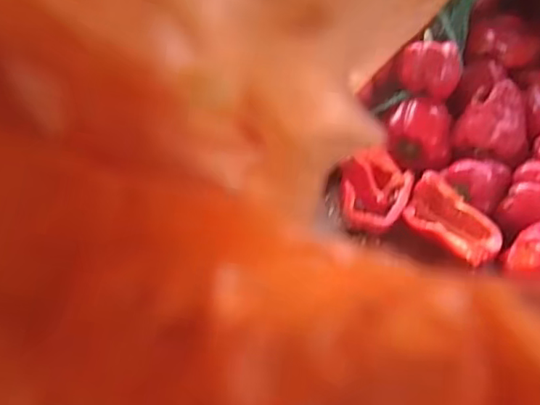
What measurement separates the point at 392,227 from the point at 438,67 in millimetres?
207

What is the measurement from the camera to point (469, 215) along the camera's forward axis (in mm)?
683

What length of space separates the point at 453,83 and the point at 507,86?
0.272ft

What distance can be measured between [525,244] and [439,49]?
0.25 metres

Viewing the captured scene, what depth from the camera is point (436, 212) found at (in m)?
0.70

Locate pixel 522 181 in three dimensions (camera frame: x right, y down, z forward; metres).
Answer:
(0.296, -0.025, 0.697)

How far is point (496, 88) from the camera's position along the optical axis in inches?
28.85

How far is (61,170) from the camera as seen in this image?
0.60 metres

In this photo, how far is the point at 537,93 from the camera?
0.80 metres

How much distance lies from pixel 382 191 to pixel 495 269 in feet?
0.48

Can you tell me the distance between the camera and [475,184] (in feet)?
2.25

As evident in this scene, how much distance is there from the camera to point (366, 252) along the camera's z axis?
69.3 cm

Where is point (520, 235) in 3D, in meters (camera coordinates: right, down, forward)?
(0.276, 0.036, 0.659)

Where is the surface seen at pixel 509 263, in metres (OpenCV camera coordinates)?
(0.259, 0.065, 0.646)

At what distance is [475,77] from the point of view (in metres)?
0.79

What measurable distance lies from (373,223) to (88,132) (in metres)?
0.34

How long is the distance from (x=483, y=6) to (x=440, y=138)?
1.043ft

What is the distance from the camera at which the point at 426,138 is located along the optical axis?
718 mm
